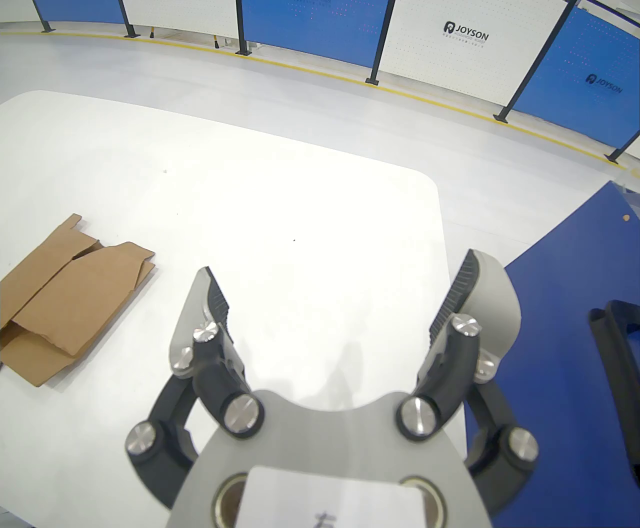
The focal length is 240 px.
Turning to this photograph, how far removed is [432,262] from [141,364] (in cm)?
38.2

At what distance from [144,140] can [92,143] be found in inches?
3.54

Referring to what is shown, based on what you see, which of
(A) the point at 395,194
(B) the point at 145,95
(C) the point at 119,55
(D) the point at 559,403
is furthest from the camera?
(C) the point at 119,55

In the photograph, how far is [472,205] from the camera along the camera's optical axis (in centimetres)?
161.0

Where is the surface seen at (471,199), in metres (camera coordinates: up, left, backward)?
(0.374, -1.006, -1.651)

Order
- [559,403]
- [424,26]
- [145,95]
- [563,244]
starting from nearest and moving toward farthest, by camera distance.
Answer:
[559,403] → [563,244] → [145,95] → [424,26]

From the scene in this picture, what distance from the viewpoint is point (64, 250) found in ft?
0.865

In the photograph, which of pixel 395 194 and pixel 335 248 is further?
pixel 395 194

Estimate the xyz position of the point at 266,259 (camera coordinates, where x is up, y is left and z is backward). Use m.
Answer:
(-0.008, 0.078, -0.320)

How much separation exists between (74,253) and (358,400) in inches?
14.27

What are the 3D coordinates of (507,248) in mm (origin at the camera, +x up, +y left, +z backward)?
(32, -1076, -1410)

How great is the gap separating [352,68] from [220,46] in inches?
62.86

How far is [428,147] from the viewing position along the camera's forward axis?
6.455 ft

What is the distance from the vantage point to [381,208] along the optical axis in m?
0.420

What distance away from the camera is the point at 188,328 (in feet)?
0.286

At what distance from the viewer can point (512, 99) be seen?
2.346 metres

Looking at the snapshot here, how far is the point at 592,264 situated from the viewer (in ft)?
0.749

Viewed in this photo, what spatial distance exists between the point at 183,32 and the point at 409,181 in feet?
12.975

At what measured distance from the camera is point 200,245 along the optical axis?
0.317m

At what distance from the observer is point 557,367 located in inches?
8.41

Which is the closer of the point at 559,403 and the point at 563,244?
the point at 559,403

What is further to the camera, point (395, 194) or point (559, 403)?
point (395, 194)

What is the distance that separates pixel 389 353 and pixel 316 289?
0.366ft
